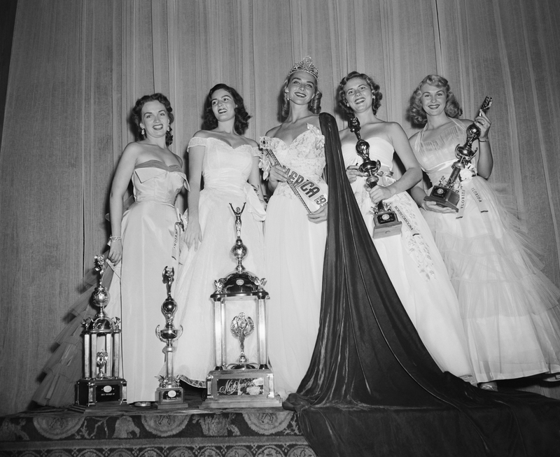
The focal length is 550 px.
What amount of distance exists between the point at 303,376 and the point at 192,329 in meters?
0.60

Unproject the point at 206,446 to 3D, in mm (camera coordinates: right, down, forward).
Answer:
(-293, 865, 2176)

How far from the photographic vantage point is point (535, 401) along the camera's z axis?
2.28 metres

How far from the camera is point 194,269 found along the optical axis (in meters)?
2.87

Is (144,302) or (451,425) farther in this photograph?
(144,302)

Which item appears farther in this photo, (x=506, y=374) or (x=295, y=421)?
(x=506, y=374)

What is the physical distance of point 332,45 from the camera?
428 centimetres

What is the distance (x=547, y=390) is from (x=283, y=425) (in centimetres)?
212

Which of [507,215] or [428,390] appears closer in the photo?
[428,390]

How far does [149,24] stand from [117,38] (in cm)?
28

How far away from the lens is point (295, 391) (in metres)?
2.50

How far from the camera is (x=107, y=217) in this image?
10.8ft

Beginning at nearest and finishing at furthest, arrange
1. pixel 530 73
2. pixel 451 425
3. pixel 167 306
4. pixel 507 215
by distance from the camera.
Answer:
1. pixel 451 425
2. pixel 167 306
3. pixel 507 215
4. pixel 530 73

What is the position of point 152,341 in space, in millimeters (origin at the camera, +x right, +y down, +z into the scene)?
(-637, 565, 2738)

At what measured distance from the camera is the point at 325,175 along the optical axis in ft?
10.1

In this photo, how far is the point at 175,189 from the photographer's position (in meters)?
3.13

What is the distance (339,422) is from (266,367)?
0.48m

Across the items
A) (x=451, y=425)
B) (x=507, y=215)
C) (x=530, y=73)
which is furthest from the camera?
(x=530, y=73)

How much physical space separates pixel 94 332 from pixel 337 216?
1.28 m

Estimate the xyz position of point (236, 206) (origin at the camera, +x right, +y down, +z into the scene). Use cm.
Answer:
(-24, -12, 302)

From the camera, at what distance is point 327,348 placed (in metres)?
2.44

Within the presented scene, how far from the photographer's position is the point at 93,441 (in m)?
2.22

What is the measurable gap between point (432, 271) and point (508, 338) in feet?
1.66
